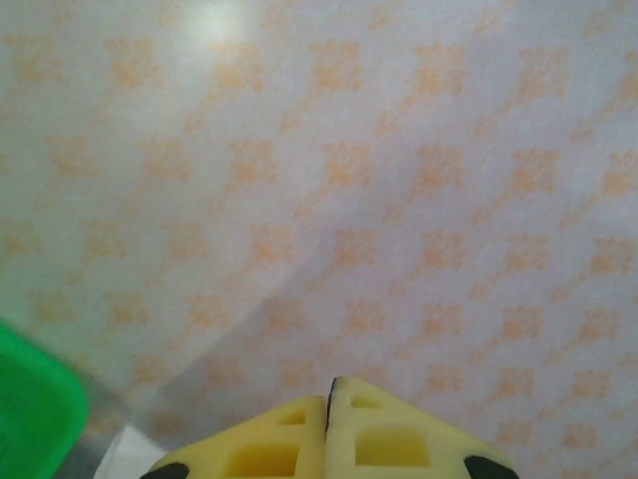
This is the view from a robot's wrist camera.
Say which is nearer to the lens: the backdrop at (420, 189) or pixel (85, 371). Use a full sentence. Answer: Measured from the camera, the closer of the backdrop at (420, 189) and pixel (85, 371) is the backdrop at (420, 189).
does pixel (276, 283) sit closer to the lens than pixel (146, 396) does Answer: Yes.
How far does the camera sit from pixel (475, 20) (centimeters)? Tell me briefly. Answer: The depth of pixel (475, 20) is 40.1 centimetres.
